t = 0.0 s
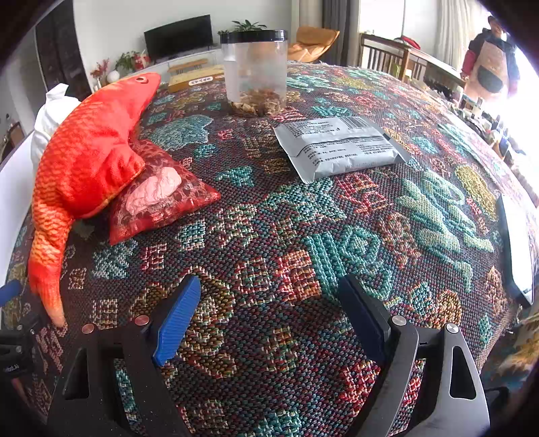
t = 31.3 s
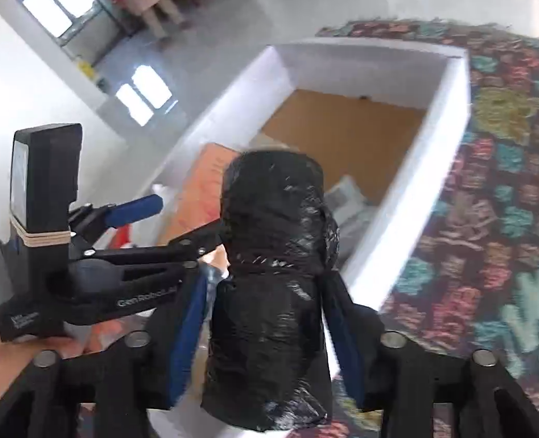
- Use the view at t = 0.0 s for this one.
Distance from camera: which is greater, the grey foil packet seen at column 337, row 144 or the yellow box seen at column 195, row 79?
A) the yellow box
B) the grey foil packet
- A
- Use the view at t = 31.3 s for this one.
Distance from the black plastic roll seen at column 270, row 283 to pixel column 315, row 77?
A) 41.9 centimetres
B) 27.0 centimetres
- A
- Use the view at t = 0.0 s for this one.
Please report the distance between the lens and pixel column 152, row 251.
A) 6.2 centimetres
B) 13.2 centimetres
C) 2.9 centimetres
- B
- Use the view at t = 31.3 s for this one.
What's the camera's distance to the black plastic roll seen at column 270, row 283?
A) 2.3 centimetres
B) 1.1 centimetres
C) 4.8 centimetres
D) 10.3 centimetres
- D
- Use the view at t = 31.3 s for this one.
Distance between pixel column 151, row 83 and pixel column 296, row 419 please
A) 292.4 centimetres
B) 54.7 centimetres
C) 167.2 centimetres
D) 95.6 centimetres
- A
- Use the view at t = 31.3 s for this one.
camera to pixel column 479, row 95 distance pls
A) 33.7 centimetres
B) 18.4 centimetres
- A
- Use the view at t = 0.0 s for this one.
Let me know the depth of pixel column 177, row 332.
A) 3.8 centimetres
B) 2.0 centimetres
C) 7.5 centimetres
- C
